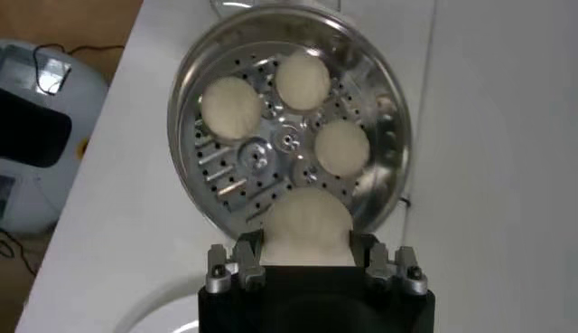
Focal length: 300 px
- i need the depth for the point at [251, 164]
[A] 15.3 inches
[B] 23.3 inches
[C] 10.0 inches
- [A] 15.3 inches
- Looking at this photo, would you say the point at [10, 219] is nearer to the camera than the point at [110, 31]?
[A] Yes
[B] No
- [A] Yes
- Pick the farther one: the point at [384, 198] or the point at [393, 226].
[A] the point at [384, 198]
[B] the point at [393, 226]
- [B] the point at [393, 226]
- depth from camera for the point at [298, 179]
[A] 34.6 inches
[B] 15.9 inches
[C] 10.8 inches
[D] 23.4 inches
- [B] 15.9 inches
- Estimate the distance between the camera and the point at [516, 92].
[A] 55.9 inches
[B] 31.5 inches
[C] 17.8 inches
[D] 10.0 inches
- [C] 17.8 inches
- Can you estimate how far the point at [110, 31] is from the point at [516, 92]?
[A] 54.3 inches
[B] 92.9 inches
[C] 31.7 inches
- [A] 54.3 inches
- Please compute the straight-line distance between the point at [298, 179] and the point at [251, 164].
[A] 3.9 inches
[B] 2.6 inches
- [B] 2.6 inches
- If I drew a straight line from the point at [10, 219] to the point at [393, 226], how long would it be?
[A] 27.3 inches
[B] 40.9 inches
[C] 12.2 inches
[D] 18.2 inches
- [B] 40.9 inches
